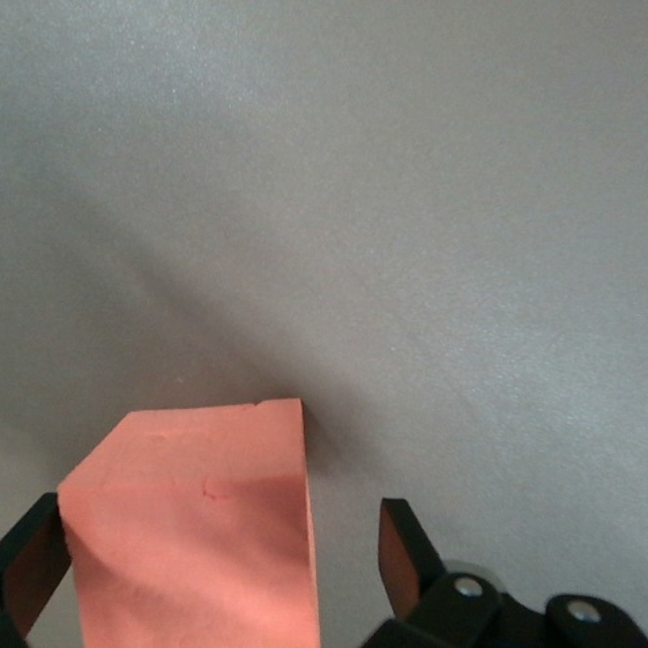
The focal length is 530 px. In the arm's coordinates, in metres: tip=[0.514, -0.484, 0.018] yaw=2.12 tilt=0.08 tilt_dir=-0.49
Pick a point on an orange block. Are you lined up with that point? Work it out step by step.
Orange block: at (193, 535)
Spot straight below the gripper: (226, 527)
Offset right in the image ~ -0.003 m
Offset up in the image ~ 0.016 m
Image right, in the arm's axes = (cos(yaw), sin(yaw)) = (cos(2.12), sin(2.12)) = (-0.522, 0.853)
Image up, in the arm's axes = (-sin(yaw), cos(yaw)) = (-0.853, -0.522)
Move = offset right * image right + offset up * image up = -0.003 * (-0.522, 0.853) + 0.016 * (-0.853, -0.522) = (-0.012, -0.011) m
Goal = tip + move = (0.514, -0.484) + (-0.012, -0.011) = (0.502, -0.495) m
Length of the move = sqrt((-0.012)**2 + (-0.011)**2) = 0.016 m
Lined up (within 0.02 m)? 0.016 < 0.02, so yes
